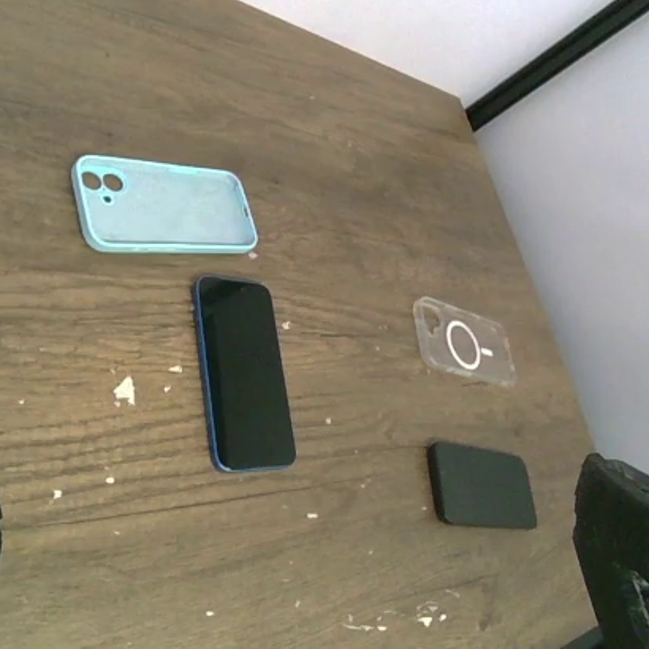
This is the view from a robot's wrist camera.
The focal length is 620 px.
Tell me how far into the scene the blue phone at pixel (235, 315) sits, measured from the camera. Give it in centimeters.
~48.2 cm

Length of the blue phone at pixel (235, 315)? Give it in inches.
~5.8 in

